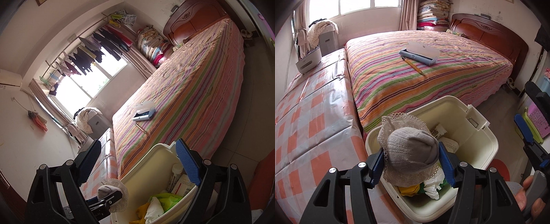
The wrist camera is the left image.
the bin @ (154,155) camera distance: 10.1 in.
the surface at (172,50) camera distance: 81.3 in.
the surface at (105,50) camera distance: 94.0 in.
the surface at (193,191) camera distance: 4.2 in.
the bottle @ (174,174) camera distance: 9.9 in.
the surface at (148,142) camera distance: 13.4 in.
